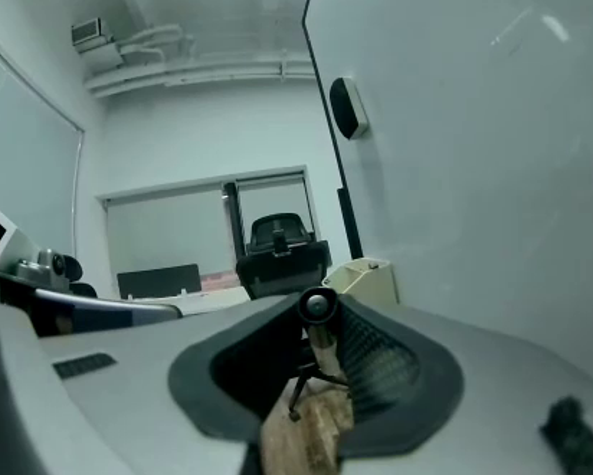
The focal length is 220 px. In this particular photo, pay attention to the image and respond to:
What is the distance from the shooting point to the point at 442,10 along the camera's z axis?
11.2 cm

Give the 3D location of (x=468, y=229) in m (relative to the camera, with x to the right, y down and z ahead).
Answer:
(0.176, -0.001, 0.187)

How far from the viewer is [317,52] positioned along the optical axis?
1.446 ft

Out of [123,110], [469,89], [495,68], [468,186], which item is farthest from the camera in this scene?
[123,110]

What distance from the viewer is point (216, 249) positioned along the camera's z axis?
2.19m

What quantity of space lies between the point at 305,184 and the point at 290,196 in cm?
21.3

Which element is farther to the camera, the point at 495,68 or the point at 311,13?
the point at 311,13

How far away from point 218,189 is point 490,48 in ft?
7.63

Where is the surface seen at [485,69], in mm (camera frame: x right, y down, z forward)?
(160, -134, 108)

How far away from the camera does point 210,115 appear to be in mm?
2033

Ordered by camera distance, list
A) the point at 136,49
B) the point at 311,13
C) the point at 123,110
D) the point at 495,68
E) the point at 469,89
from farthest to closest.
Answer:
the point at 123,110 > the point at 136,49 > the point at 311,13 > the point at 469,89 > the point at 495,68

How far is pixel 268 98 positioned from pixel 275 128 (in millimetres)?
394

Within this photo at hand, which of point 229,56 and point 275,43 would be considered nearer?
point 229,56

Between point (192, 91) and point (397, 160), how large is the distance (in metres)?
2.64

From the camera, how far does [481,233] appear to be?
172 mm

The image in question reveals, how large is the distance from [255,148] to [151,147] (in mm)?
1122

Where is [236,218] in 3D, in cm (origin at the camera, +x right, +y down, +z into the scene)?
(-61.6, -18.8, 222.5)

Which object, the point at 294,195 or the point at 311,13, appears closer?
the point at 311,13

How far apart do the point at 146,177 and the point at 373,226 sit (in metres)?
2.37

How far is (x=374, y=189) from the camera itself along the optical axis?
353 mm

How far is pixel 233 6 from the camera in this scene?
145.2 centimetres

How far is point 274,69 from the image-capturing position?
6.089 feet

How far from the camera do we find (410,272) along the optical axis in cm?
30.8
